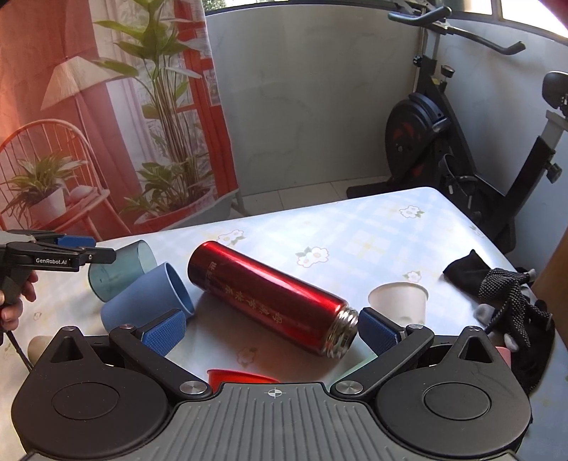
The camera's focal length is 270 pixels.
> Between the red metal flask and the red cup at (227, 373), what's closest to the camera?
the red cup
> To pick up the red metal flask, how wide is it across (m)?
0.054 m
